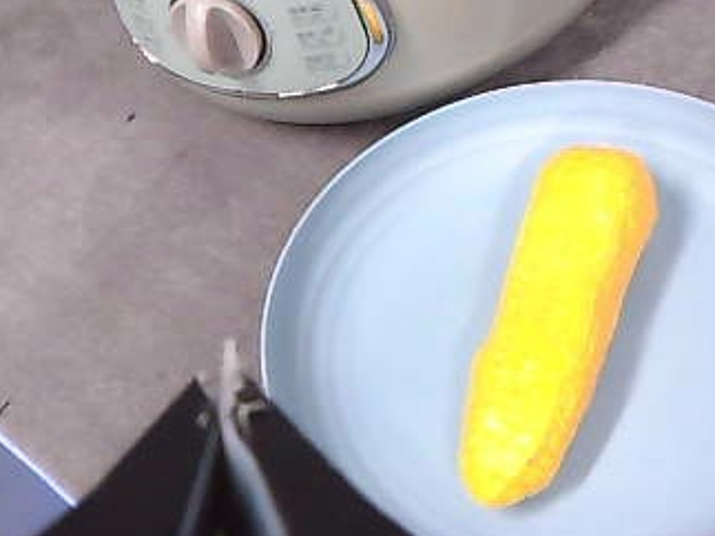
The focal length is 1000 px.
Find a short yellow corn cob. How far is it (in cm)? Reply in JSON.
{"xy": [592, 211], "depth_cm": 33.0}
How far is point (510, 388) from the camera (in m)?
0.311
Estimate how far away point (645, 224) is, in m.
0.338
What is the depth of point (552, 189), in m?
0.342
